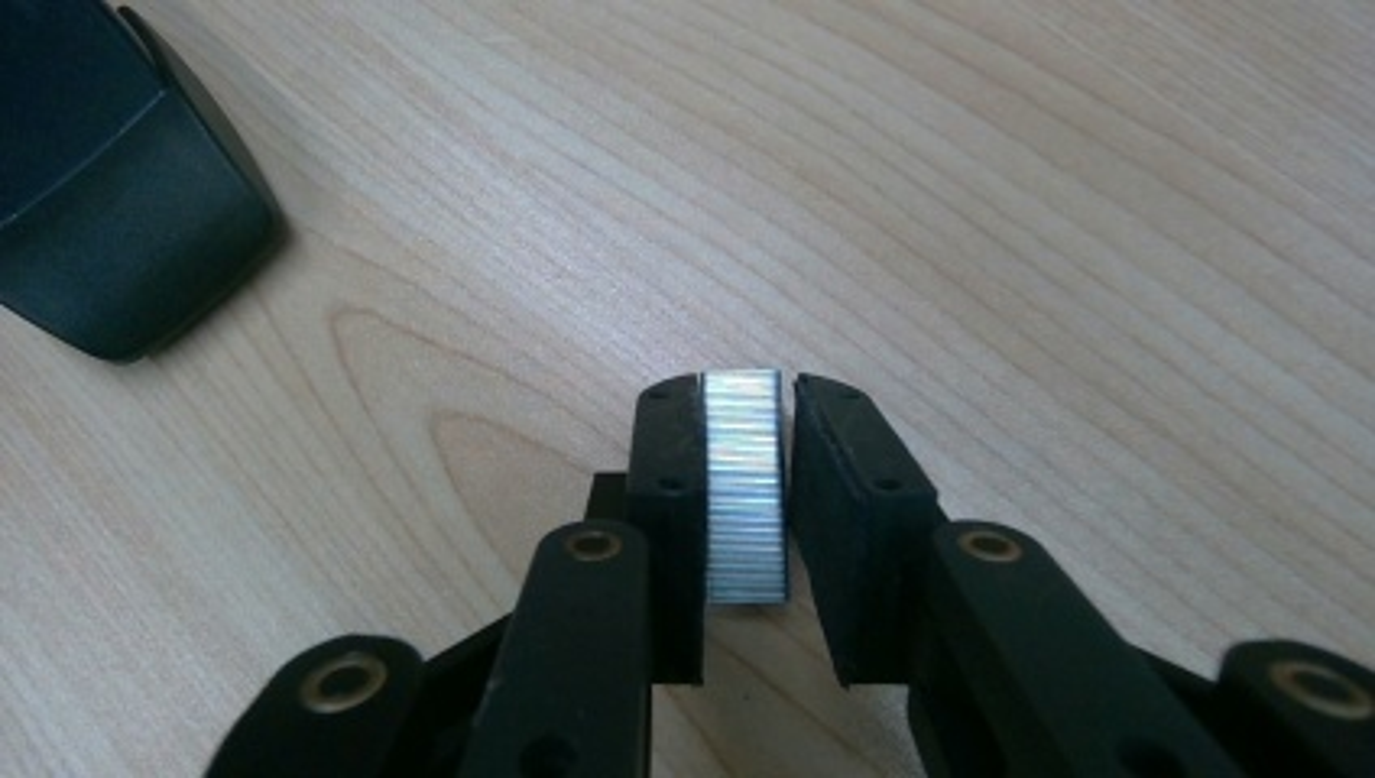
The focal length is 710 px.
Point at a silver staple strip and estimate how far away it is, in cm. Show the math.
Location: (747, 542)
Opposite edges: (743, 370), (747, 600)
Size in the image = √((747 − 743)² + (600 − 370)²) = 230 px
True size ≈ 3.2 cm
Depth = focal length × true size / size in the image = 710 × 3.2 / 230 = 9.9 cm
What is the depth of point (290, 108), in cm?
14.1
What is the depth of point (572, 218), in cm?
13.1
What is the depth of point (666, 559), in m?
0.075
